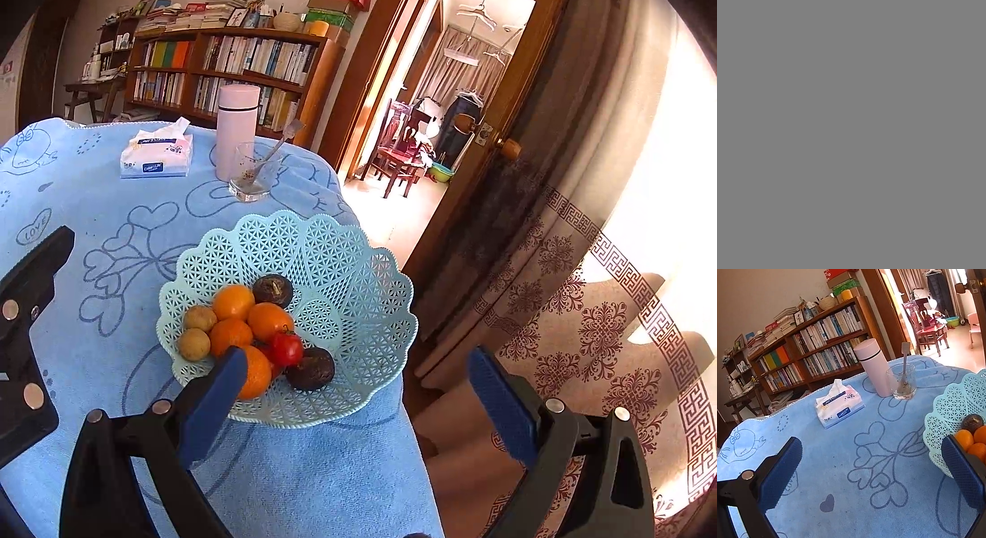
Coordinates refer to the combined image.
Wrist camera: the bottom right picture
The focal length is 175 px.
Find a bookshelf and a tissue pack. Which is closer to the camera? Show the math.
Bookshelf: at (817, 341), depth ~ 150.0 cm
Tissue pack: at (839, 408), depth ~ 45.6 cm
Compare the depths: 45.6 < 150.0
Closer to the camera: tissue pack
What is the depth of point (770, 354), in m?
1.772
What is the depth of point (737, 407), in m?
2.431
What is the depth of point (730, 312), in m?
1.814
